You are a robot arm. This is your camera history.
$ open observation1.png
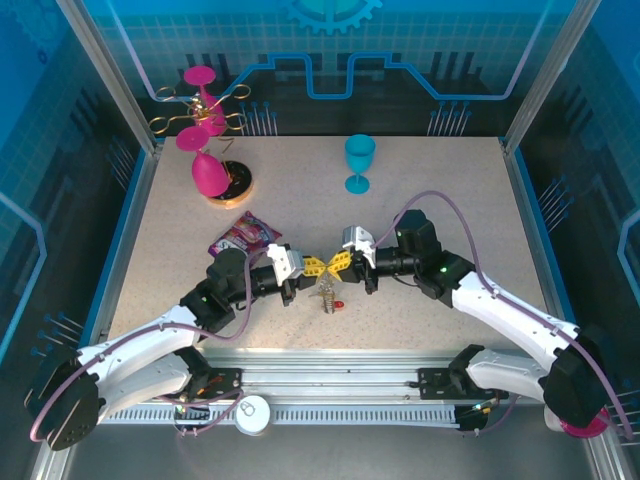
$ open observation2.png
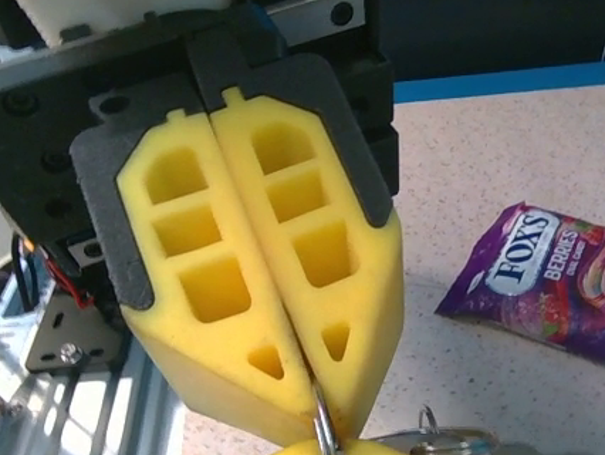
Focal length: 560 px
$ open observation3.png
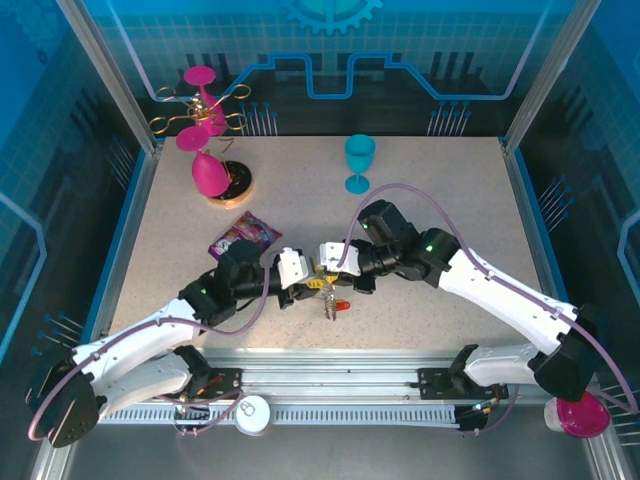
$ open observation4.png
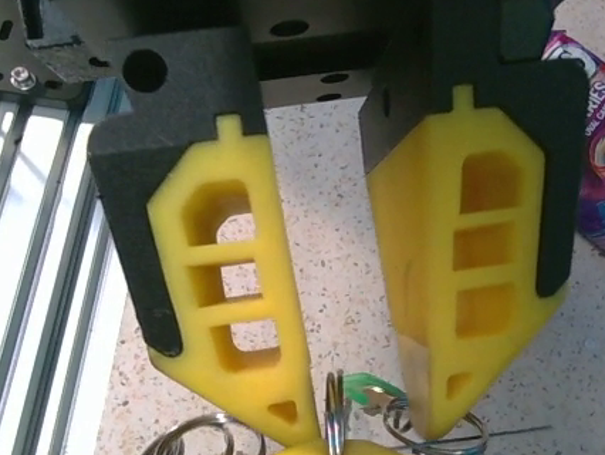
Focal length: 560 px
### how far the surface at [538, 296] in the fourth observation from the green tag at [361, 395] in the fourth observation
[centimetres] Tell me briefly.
Just about 22.1 centimetres.

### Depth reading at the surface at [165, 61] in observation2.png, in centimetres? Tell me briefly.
Depth: 12.4 centimetres.

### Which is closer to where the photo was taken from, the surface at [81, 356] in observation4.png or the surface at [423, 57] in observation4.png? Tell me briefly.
The surface at [423, 57] in observation4.png is in front.

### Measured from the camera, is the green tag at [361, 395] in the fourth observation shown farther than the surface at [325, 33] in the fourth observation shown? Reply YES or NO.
YES

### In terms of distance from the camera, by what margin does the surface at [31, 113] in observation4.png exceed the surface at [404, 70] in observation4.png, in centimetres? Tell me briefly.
Roughly 25.5 centimetres farther from the camera.

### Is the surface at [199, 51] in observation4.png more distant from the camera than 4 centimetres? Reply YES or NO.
YES

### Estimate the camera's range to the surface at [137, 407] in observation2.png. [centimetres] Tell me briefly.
37.4 centimetres.

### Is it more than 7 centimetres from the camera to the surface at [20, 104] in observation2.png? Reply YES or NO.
YES

